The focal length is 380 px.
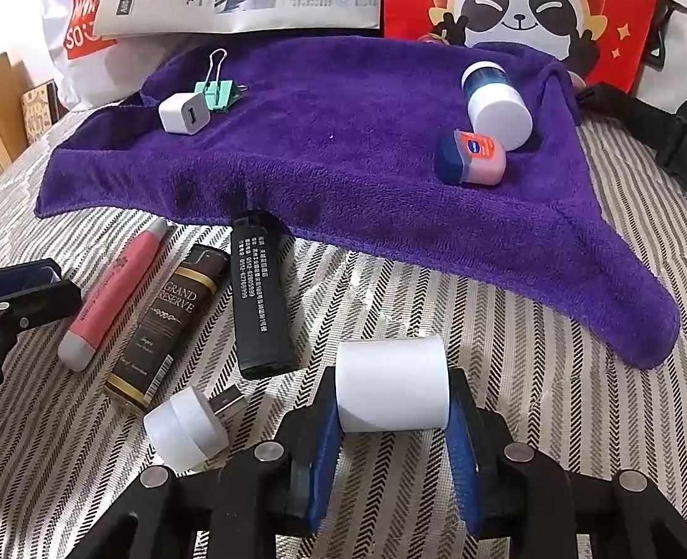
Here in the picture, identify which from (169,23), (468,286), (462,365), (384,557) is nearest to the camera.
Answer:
(384,557)

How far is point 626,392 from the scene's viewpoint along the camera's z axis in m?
0.109

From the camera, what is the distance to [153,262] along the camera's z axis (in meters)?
0.177

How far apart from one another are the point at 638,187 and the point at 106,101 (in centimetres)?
54.1

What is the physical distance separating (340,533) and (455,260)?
109 mm

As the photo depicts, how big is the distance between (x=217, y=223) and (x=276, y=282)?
0.203 ft

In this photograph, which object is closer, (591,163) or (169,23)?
(591,163)

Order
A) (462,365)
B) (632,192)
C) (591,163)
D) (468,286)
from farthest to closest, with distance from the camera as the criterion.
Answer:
(591,163) → (632,192) → (468,286) → (462,365)

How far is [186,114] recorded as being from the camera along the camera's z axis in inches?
9.51

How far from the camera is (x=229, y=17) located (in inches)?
11.04

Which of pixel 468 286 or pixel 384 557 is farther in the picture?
pixel 468 286

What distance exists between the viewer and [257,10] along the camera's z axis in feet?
0.912

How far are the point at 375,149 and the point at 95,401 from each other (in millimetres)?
195

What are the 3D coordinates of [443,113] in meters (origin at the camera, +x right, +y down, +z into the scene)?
(0.066, -0.114, 0.239)

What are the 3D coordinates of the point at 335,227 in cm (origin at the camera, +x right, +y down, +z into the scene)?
(-0.4, -2.2, 16.1)

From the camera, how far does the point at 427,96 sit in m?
0.259

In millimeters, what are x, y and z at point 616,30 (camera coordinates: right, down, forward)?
(210, -203, 199)

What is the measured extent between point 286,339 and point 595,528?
11.0 cm

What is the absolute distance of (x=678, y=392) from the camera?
103mm

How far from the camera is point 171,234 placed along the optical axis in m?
0.189

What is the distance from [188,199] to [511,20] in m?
0.268

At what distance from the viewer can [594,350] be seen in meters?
0.123

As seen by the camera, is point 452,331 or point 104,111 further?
point 104,111
